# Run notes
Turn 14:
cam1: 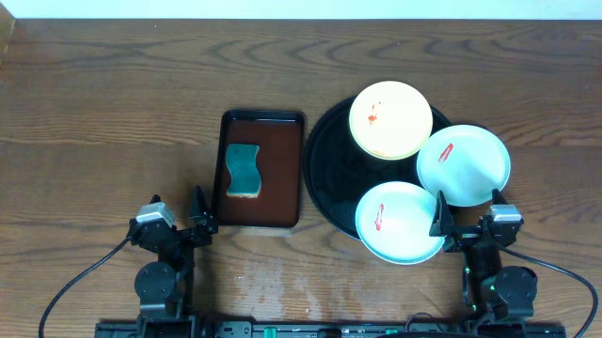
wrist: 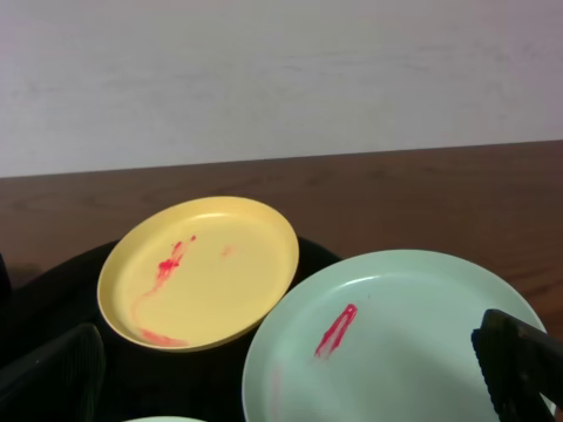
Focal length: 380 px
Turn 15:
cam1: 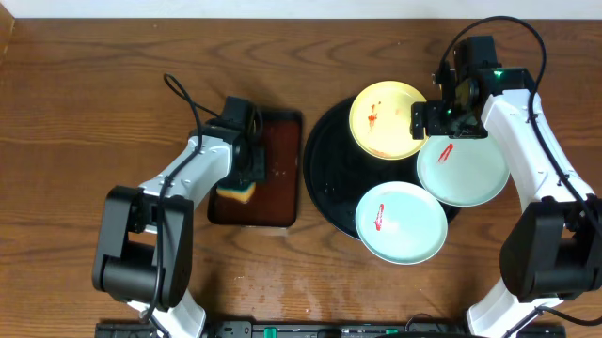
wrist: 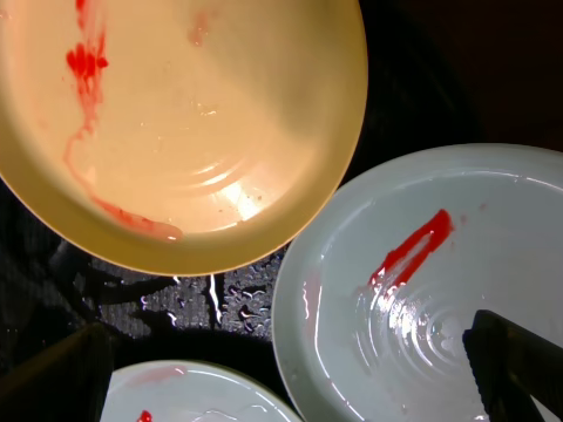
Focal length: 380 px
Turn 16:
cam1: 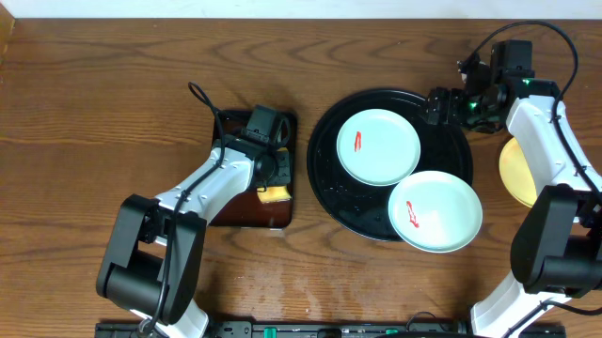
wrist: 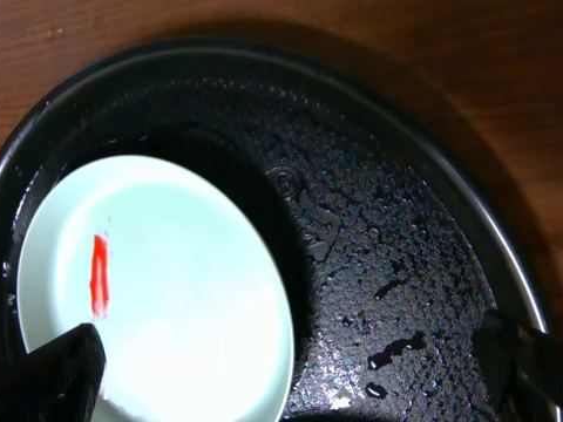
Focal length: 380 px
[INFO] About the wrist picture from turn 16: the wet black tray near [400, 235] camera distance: 17.7 centimeters
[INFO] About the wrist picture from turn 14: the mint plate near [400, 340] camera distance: 26.3 centimeters
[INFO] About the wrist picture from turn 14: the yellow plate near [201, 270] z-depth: 36.3 centimeters
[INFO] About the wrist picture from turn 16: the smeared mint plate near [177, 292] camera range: 22.1 centimeters
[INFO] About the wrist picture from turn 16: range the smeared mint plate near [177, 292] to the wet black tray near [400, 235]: 12.9 centimeters
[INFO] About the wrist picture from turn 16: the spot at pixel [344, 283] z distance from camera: 18.9 centimeters
